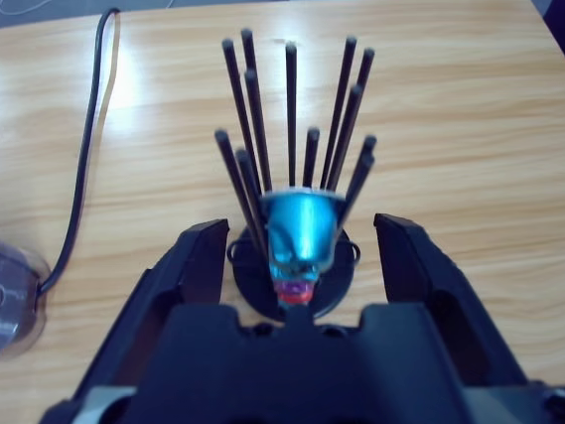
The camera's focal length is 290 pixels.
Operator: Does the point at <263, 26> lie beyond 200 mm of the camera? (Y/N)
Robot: Y.
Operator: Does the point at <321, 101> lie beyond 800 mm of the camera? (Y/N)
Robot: N.
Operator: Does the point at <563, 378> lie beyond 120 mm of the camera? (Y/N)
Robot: Y.
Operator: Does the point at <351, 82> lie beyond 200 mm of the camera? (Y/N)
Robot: Y.
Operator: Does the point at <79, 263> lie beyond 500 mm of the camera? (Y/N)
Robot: N.
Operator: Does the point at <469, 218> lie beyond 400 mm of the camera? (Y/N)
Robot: N.
